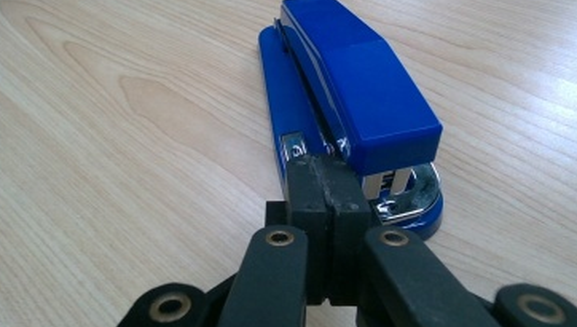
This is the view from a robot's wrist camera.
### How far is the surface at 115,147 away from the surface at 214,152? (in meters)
0.049

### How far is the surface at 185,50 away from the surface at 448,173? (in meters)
0.158

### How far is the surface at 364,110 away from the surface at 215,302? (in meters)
0.053

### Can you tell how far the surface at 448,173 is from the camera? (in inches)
5.7

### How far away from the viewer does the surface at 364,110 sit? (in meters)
0.083

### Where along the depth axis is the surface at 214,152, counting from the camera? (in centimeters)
15.9

